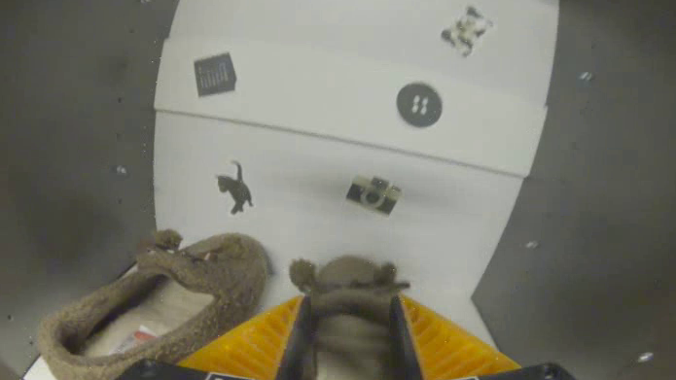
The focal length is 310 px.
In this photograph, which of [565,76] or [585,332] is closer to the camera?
[585,332]

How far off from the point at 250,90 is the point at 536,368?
0.270 m

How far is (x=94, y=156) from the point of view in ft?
0.602

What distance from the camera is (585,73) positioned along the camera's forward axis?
172 millimetres

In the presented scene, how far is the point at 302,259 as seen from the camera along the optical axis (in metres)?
0.284

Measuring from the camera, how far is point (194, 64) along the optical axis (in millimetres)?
234

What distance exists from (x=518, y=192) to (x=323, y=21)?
24.4 centimetres

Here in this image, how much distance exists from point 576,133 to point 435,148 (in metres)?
0.121

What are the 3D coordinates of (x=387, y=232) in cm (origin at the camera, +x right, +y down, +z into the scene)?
(4.4, 4.4, 27.3)

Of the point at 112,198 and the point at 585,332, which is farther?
the point at 112,198

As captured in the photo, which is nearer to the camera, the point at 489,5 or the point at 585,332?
the point at 585,332

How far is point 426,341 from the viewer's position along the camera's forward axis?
105 millimetres

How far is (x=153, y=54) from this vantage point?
0.216 meters

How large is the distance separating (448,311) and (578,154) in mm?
206

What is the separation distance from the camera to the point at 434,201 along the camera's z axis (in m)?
0.262

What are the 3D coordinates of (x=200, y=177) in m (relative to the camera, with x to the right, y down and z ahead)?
(-0.125, -0.012, 0.266)

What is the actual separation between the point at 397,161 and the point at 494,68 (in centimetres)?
12.7

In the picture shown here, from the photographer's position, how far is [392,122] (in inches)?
9.55

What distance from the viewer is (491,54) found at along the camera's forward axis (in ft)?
0.718

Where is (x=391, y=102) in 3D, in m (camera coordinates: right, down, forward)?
(0.042, -0.080, 0.238)

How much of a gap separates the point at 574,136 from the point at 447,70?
12.1 centimetres
